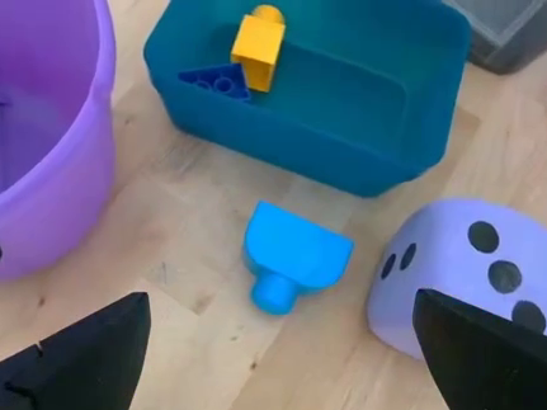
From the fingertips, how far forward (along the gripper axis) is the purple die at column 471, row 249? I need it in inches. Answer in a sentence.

In the pointing direction, the distance still to close between the jaws and the purple die at column 471, row 249 is 3.7in.

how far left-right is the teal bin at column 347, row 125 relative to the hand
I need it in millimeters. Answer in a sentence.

The left-right offset of the teal bin at column 347, row 125 with respect to the end effector is 69mm right.

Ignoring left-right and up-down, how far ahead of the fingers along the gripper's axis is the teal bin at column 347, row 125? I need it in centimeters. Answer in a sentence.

In the pointing direction, the distance still to close between the jaws and the teal bin at column 347, row 125 is 22.4cm.

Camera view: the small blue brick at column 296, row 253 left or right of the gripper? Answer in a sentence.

From the hand's current position, the small blue brick at column 296, row 253 is to the right.

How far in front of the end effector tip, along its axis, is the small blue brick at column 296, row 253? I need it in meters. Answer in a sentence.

The approach-axis offset between the TCP and the small blue brick at column 296, row 253 is 0.131m.

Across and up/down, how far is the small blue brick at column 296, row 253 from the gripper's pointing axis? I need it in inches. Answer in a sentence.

Aligning the claw with the small blue brick at column 296, row 253 in gripper coordinates takes 0.9in right and 1.6in down.

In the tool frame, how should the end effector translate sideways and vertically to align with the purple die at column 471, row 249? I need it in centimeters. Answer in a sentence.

The alignment correction needed for the purple die at column 471, row 249 in the gripper's frame is 10.4cm right and 2.2cm down.

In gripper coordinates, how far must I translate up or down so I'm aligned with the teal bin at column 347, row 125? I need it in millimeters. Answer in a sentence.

The TCP, moving up or down in the gripper's own frame to center on the teal bin at column 347, row 125, needs to go 26mm up.

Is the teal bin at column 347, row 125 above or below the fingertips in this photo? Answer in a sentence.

The teal bin at column 347, row 125 appears above the fingertips in the photo.

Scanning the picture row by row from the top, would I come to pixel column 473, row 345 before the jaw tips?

No.

